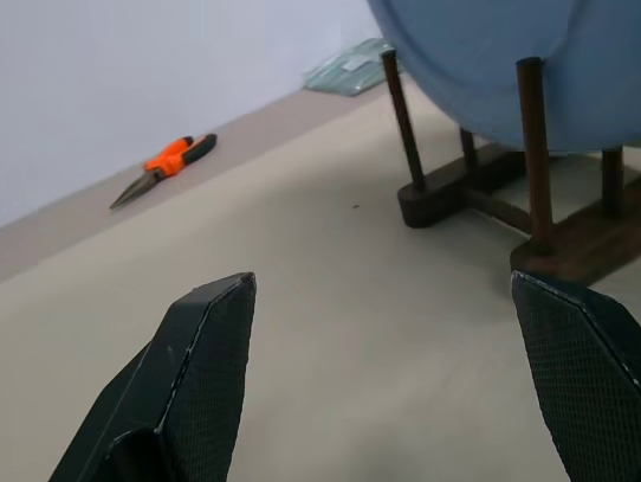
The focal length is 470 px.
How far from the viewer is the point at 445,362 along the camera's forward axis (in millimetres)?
179

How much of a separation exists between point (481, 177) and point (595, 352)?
0.696 ft

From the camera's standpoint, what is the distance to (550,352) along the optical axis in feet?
0.28

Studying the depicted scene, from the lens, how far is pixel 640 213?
0.20 meters

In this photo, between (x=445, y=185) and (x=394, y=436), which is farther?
(x=445, y=185)

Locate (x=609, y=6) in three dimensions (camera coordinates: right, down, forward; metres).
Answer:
(0.081, -0.065, 0.126)

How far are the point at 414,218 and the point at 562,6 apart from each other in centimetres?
14.4

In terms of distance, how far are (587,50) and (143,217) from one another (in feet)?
1.29

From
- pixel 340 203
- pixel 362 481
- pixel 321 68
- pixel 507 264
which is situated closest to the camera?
pixel 362 481

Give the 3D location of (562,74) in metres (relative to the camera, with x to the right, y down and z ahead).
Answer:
(0.079, -0.055, 0.149)

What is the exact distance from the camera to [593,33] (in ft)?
0.44

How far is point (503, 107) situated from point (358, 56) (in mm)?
508

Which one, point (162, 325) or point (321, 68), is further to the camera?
point (321, 68)

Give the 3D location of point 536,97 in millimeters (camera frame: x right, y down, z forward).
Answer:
(72, -48, 152)

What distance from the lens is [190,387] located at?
6.6 centimetres

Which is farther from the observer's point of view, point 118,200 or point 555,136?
point 118,200

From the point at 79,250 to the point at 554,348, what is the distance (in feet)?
1.39

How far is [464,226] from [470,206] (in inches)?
0.56

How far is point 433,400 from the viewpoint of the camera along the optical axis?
162 mm

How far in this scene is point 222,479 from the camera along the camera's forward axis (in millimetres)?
75

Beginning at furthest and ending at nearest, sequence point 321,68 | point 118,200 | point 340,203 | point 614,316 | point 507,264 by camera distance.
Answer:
point 321,68 > point 118,200 > point 340,203 > point 507,264 > point 614,316

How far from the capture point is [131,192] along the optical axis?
0.51 meters

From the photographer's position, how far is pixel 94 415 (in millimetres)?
62
